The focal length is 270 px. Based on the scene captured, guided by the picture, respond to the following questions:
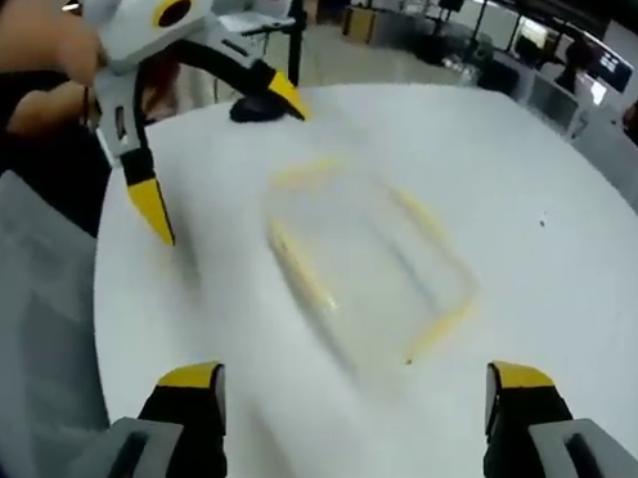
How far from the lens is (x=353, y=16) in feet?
11.535

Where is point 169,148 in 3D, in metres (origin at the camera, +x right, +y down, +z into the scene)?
(-0.250, -0.146, 0.382)

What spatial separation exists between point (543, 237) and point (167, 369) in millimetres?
486

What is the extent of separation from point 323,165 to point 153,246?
0.238 meters

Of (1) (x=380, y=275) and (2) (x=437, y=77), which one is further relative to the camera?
(2) (x=437, y=77)

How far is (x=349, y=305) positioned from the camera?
236 millimetres

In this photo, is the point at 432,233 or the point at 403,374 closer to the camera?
the point at 403,374

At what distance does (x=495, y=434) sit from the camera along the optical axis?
0.189 feet

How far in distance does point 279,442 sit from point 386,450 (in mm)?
81

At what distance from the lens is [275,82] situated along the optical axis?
0.197 metres

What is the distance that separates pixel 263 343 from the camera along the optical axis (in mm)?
212

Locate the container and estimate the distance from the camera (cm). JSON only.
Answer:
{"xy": [369, 262], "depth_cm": 26.5}

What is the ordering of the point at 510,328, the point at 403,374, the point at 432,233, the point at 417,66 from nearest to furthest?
1. the point at 403,374
2. the point at 510,328
3. the point at 432,233
4. the point at 417,66

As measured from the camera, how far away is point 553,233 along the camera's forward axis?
30.7cm

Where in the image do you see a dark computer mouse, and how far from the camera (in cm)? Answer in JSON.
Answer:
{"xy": [254, 111], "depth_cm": 41.9}

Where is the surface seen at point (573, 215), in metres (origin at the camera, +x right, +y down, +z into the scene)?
(0.469, -0.045, 0.342)

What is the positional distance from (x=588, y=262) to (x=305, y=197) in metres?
0.451

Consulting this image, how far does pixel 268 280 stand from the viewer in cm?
24.9

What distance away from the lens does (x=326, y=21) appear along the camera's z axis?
13.364ft
